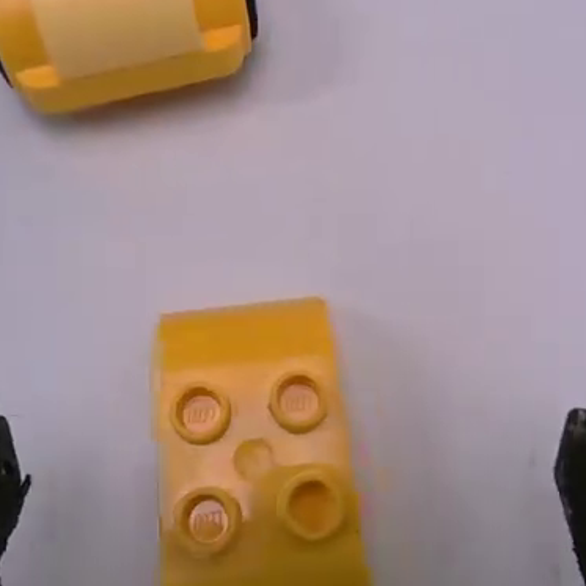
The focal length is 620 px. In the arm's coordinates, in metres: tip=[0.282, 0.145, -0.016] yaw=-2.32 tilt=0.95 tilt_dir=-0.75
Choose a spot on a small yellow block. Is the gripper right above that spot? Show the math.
Small yellow block: pixel (256, 445)
Where the gripper would land: (289, 448)
Gap right in the picture ≈ -0.005 m
Gap up in the picture ≈ 0.001 m
Picture right, in the arm's axes = (cos(yaw), sin(yaw)) = (cos(-2.32), sin(-2.32)) = (-0.681, -0.732)
Picture up, in the arm's axes = (-sin(yaw), cos(yaw)) = (0.732, -0.681)
Move = gap right · picture right + gap up · picture up = -0.005 · (-0.681, -0.732) + 0.001 · (0.732, -0.681) = (0.004, 0.003) m
New position = tip + move = (0.282, 0.145) + (0.004, 0.003) = (0.286, 0.148) m
Length of the move = √(0.004² + 0.003²) = 0.005 m
Lined up (within 0.02 m)? 0.005 < 0.02, so yes
